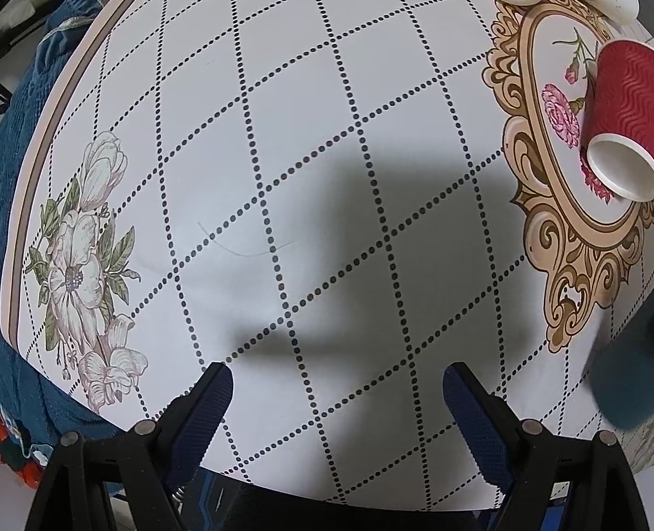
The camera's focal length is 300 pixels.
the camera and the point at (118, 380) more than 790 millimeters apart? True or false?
false
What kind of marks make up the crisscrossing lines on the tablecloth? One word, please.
Dots
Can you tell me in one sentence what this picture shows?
A two-fingered gripper hovers over a rounded table with a white covering decorated with flowers, dotted lines and an ornate gold frame, with a red cup lying near the right edge.
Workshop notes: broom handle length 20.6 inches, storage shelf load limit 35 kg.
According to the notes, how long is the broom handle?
20.6 inches
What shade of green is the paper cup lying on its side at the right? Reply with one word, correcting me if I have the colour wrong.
Red
